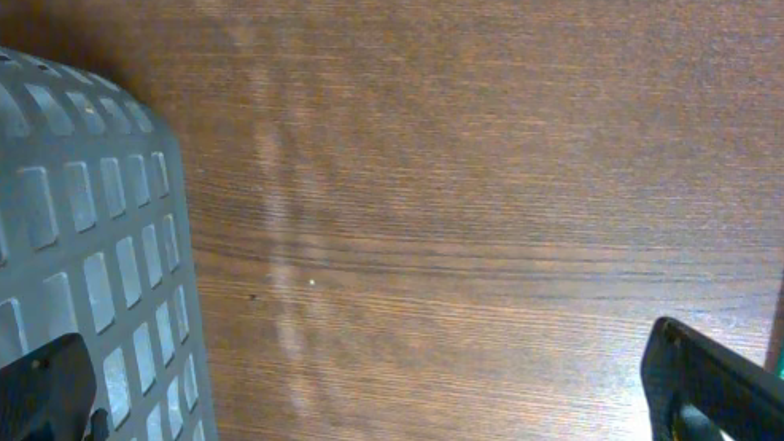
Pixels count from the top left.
Follow the gripper's pointing line: does it get within 4 cm of the grey perforated basket @ [16, 217]? no
distance camera the grey perforated basket @ [16, 217]
(Unit: centimetres) Just the number. 15.2
